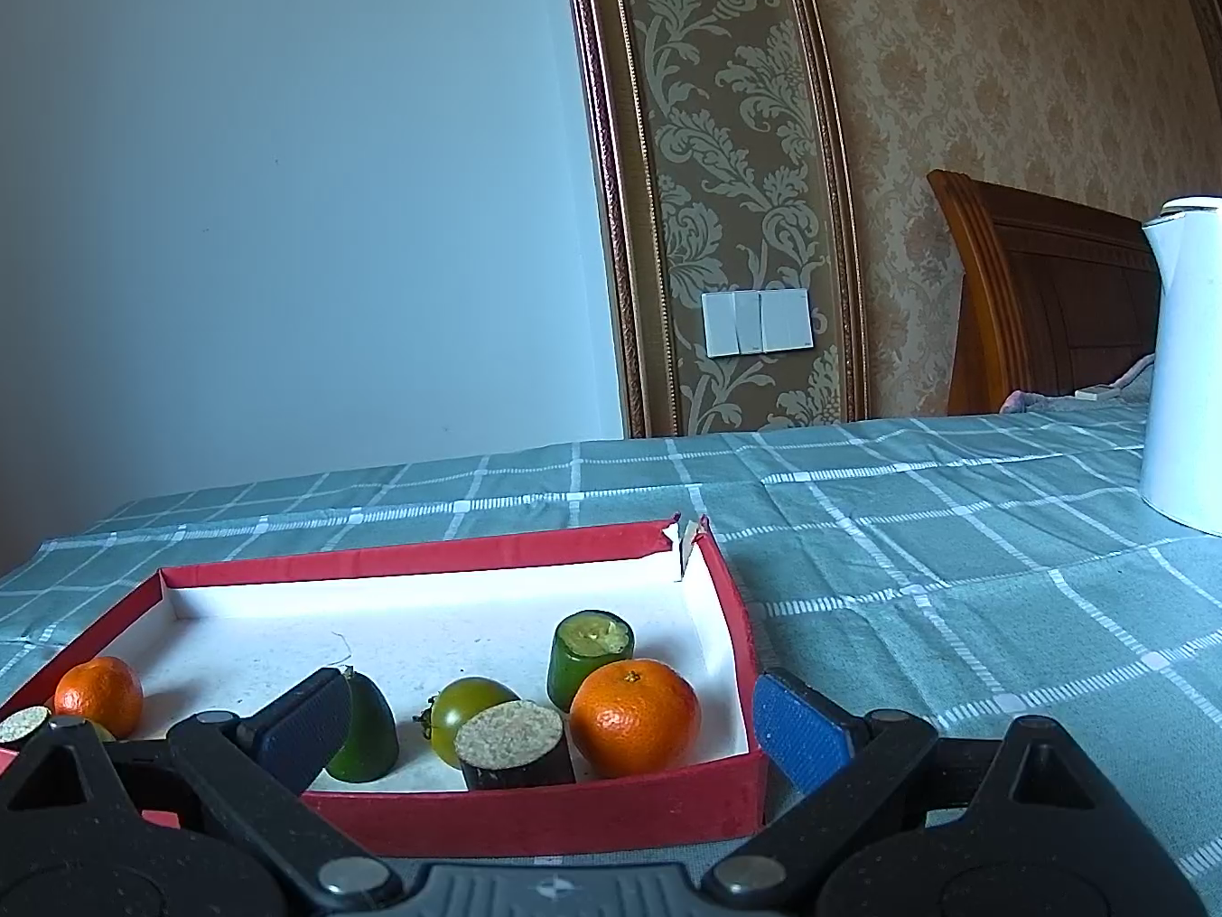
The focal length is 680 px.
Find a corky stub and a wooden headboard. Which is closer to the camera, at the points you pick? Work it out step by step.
Corky stub: at (512, 746), depth ≈ 19.2 cm
Wooden headboard: at (1058, 289), depth ≈ 95.5 cm
Compare the depths: 19.2 < 95.5
Closer: corky stub
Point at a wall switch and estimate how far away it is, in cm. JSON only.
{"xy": [783, 305], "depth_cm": 89.3}
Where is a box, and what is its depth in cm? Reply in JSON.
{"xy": [231, 636], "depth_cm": 34.2}
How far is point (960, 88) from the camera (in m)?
0.920
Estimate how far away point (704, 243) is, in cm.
84.9
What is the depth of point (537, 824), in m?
0.178
